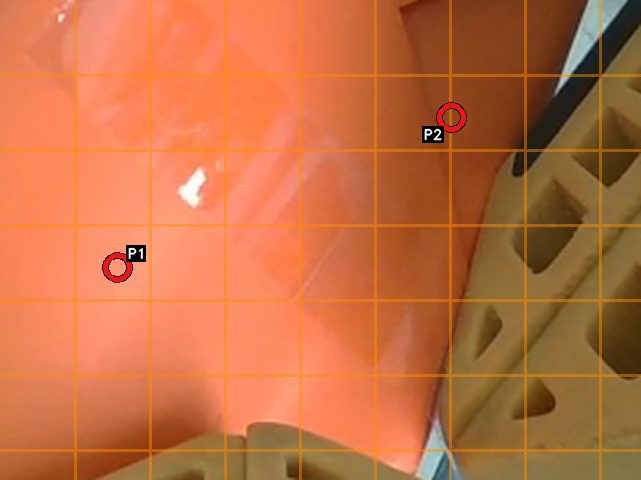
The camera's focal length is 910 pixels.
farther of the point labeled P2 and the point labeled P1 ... the point labeled P2
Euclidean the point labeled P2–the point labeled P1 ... 0.050m
